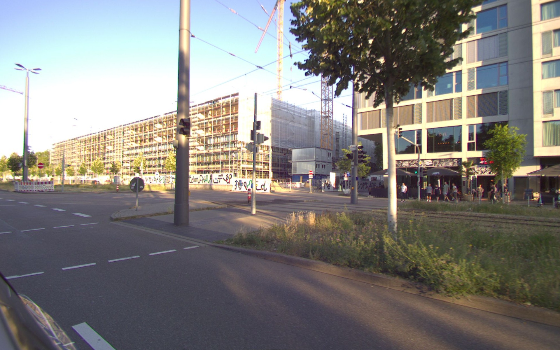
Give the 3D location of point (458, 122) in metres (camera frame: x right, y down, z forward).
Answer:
(21.23, -5.85, 33.77)

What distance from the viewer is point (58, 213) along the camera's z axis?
484 inches

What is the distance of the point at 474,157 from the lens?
32.7 meters

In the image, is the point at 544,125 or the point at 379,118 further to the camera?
the point at 379,118

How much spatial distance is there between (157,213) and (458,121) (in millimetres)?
35072

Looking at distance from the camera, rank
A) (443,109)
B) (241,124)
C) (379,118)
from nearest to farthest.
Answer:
(443,109), (379,118), (241,124)

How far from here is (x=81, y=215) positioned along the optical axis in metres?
11.7

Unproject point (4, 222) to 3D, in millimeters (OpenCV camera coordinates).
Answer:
(-9292, 1602, 9973)

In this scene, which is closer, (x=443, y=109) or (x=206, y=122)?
(x=443, y=109)

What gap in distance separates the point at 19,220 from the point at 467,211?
18.2 m

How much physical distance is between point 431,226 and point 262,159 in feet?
208

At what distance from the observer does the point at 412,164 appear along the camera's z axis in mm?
36994

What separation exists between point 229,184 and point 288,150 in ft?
96.0

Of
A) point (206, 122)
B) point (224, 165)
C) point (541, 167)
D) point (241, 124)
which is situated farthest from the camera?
point (206, 122)

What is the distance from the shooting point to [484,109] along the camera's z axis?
32.4 meters

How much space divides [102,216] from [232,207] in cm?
579

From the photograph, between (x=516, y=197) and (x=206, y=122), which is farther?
(x=206, y=122)

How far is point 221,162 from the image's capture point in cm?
6758

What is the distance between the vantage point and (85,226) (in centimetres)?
887

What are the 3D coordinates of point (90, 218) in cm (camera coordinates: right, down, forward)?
(-690, 160, 1083)

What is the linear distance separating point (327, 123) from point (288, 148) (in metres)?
12.0

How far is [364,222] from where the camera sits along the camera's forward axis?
328 inches

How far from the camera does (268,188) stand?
1715 inches
